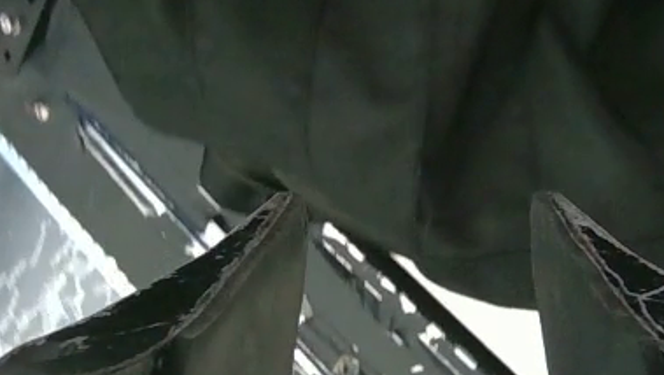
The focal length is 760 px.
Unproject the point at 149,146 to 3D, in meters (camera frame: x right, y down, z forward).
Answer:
(-0.094, -0.022, 0.412)

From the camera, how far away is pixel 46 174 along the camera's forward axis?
18.20 inches

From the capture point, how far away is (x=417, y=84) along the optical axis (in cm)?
22.2

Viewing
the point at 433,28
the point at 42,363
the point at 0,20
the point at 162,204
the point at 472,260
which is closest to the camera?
the point at 42,363

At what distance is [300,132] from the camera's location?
245 millimetres

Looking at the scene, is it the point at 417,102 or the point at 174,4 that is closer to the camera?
the point at 417,102

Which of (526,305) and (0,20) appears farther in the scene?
(0,20)

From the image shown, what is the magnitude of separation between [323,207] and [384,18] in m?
0.073

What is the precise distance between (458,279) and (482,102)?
6.1cm

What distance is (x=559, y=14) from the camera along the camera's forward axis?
0.743 ft

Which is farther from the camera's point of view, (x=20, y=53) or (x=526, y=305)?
(x=20, y=53)

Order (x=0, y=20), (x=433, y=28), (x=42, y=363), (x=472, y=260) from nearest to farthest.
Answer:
1. (x=42, y=363)
2. (x=433, y=28)
3. (x=472, y=260)
4. (x=0, y=20)

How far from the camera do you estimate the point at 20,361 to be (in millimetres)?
72

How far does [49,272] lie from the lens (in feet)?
1.551

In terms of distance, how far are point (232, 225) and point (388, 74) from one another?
7.27 inches

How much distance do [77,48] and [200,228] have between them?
125 millimetres

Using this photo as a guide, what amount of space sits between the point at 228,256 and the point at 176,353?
0.111 feet

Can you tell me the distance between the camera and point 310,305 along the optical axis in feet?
1.210

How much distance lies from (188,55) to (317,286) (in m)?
0.148

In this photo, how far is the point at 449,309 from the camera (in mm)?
328

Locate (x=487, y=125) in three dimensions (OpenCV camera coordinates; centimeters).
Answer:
(4.9, -1.9, 23.2)

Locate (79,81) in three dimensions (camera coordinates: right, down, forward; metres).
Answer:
(-0.138, -0.059, 0.434)

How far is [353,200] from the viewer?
0.249m
